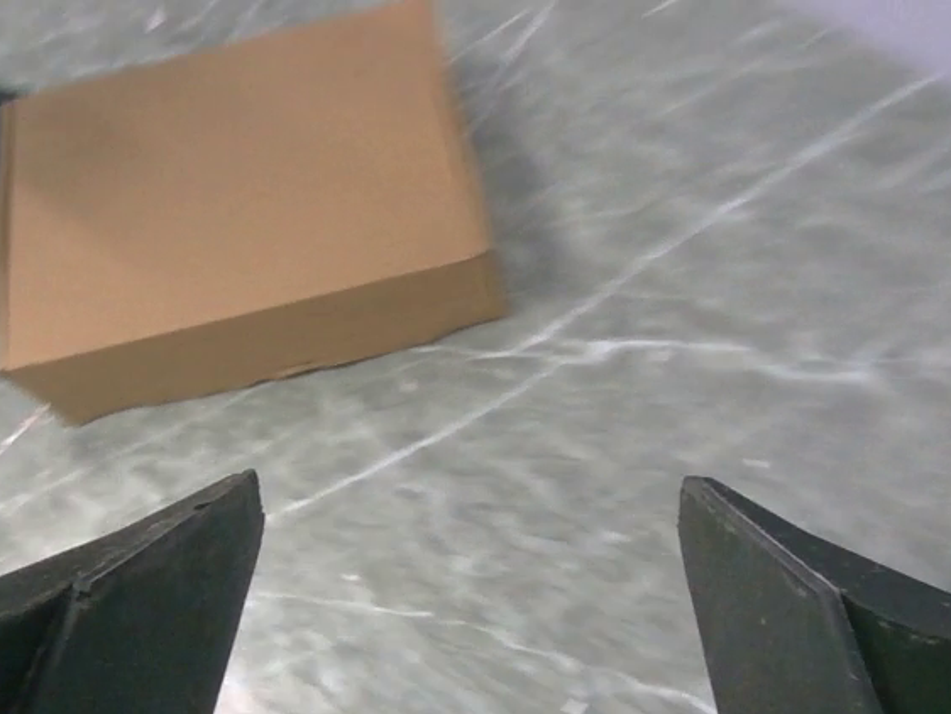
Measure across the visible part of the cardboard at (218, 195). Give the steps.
Real span ≈ 19.6 cm
Edge pixels: (185, 58), (264, 380)
Span in the image = √((264 - 185)² + (380 - 58)²) = 332 px
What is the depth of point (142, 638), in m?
0.099
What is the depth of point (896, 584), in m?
0.087
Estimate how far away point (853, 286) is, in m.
0.411
